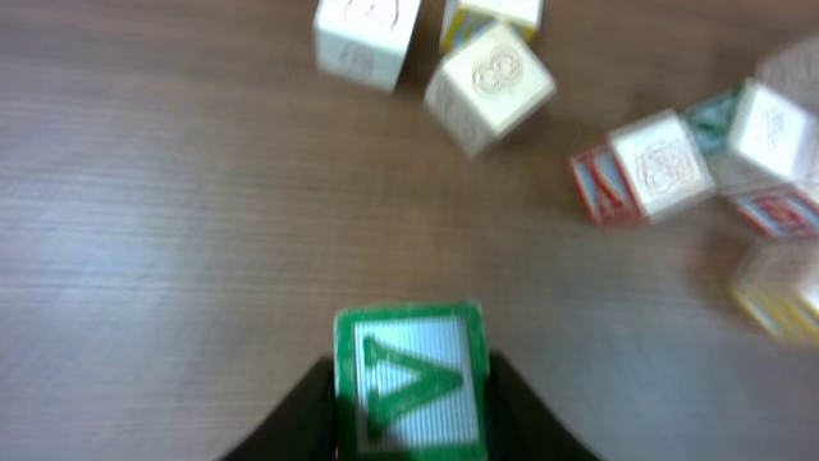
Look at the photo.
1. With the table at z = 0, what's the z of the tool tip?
I'd estimate 5.5 cm.
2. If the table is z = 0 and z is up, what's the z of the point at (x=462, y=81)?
Its height is 2.9 cm.
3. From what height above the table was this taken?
It's 15.2 cm up.
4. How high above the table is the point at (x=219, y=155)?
Its height is 0.0 cm.
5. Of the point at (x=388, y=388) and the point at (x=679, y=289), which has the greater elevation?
The point at (x=388, y=388) is higher.
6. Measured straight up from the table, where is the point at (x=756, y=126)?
It's 3.0 cm up.
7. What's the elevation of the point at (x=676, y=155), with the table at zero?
Its height is 3.3 cm.
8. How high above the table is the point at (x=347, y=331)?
Its height is 6.5 cm.
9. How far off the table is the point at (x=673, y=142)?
Its height is 3.3 cm.
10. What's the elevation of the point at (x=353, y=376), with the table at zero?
Its height is 6.8 cm.
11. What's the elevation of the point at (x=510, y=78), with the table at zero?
It's 3.0 cm up.
